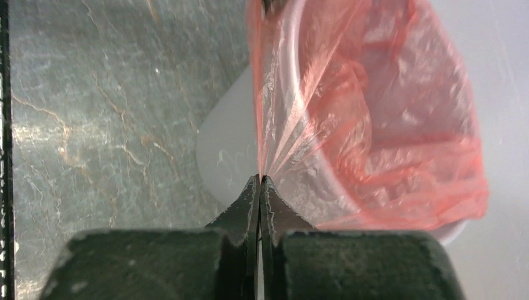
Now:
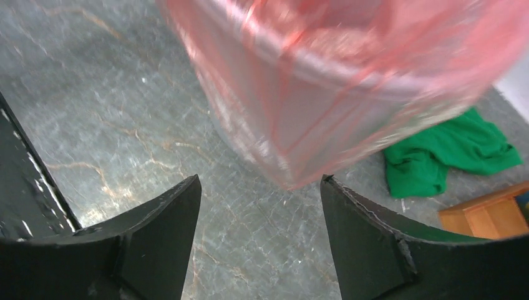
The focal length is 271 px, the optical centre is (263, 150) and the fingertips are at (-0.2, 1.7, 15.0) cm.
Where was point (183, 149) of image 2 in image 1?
[157, 152]
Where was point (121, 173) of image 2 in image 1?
[87, 143]
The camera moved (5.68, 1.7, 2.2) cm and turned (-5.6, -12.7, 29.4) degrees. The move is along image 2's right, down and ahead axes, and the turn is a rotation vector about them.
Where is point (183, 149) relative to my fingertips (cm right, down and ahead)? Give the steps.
Match in image 1: (157, 152)
Lens distortion: small
With the camera's turn undone = (157, 152) rotated by (5.6, 12.7, -29.4) degrees = (227, 161)
Disparity in x = 227 - 183 = 44 px
Pixels from centre = 227 - 263 = -36 px
Depth = (focal length × move right - pixels from centre × move ahead) / disparity = (271 × 5.68 - (-36) × 2.2) / 44 = (1539.28 - (-79.2)) / 44 = 1618.48 / 44 = 36.8 cm
Right of the camera = (x - centre x) × depth / focal length = (183 - 263) × 36.8 / 271 = -10.9 cm
Down from the camera = (y - centre y) × depth / focal length = (149 - 150) × 36.8 / 271 = -0.1 cm
Offset = (right, down, depth) - fingertips = (-10.9, -0.1, 36.8) - (-0.2, 1.7, 15.0) = (-10.7, -1.8, 21.8) cm
Between the fingers? no
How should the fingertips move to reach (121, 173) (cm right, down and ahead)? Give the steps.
Match in image 1: (87, 143)
Lens distortion: small
With the camera's turn undone = (87, 143) rotated by (5.6, 12.7, -29.4) degrees = (172, 183)
Disparity in x = 172 - 121 = 51 px
Pixels from centre = 172 - 263 = -91 px
Depth = (focal length × move right - pixels from centre × move ahead) / disparity = (271 × 5.68 - (-91) × 2.2) / 51 = (1539.28 - (-200.2)) / 51 = 1739.48 / 51 = 34.1 cm
Right of the camera = (x - centre x) × depth / focal length = (121 - 263) × 34.1 / 271 = -17.9 cm
Down from the camera = (y - centre y) × depth / focal length = (173 - 150) × 34.1 / 271 = 2.9 cm
Offset = (right, down, depth) - fingertips = (-17.9, 2.9, 34.1) - (-0.2, 1.7, 15.0) = (-17.7, 1.2, 19.1) cm
Between the fingers? no
